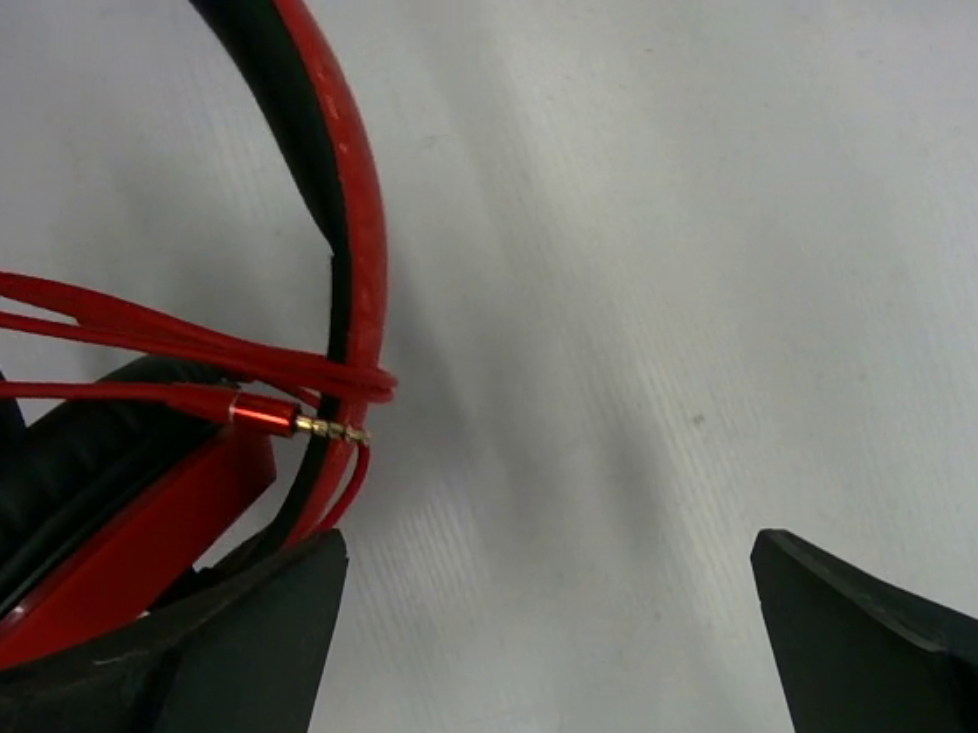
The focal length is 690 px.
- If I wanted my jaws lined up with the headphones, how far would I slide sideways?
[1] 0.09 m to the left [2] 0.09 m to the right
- [1]
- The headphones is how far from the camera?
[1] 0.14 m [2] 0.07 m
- [1]
